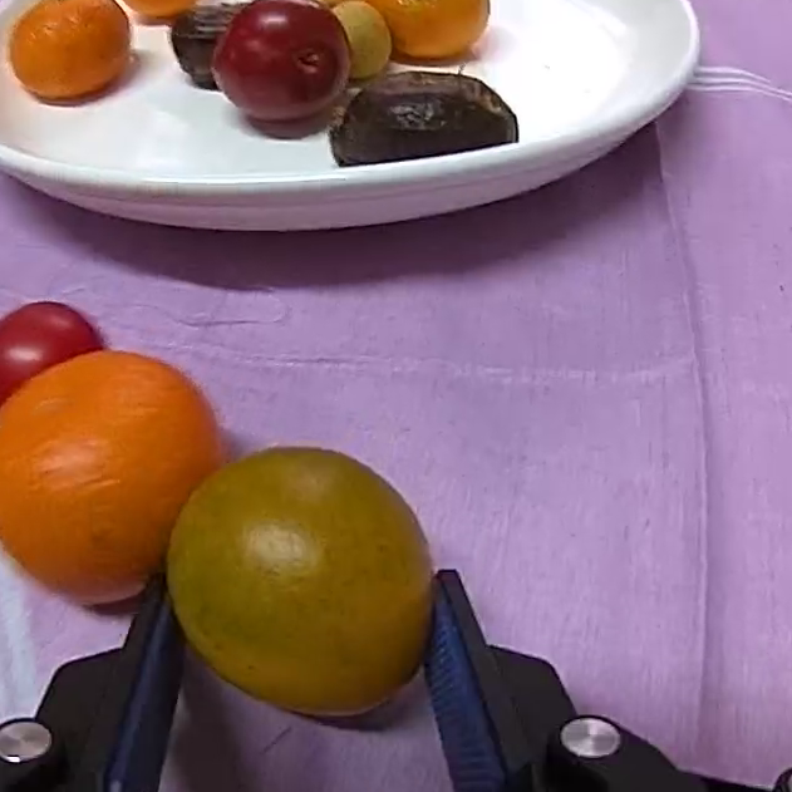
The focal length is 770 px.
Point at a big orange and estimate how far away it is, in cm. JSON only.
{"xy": [94, 471], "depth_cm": 11.4}
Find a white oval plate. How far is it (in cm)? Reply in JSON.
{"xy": [570, 132], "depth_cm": 15.7}
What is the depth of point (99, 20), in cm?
23.2
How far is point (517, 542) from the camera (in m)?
0.137
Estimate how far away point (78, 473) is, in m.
0.114
